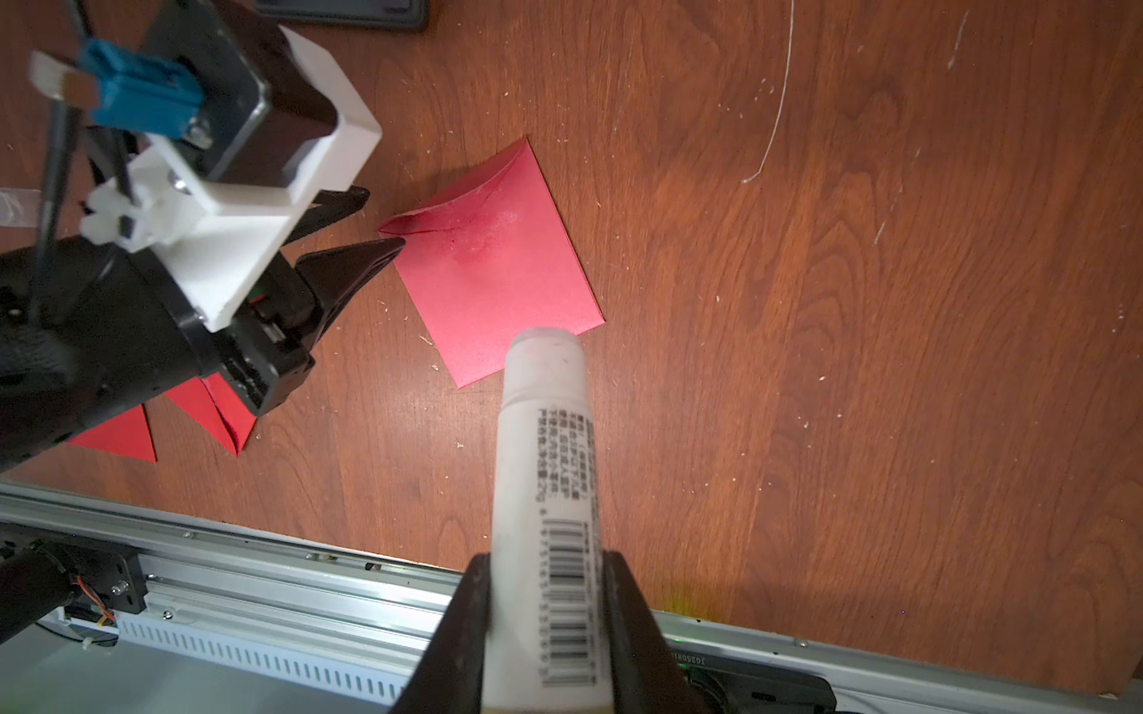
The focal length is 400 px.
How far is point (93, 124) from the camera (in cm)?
10.8
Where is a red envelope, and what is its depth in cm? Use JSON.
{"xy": [490, 271], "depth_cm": 24.1}
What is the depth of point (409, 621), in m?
0.331
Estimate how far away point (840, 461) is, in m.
0.229
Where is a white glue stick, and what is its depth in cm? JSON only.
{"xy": [545, 645], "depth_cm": 6.5}
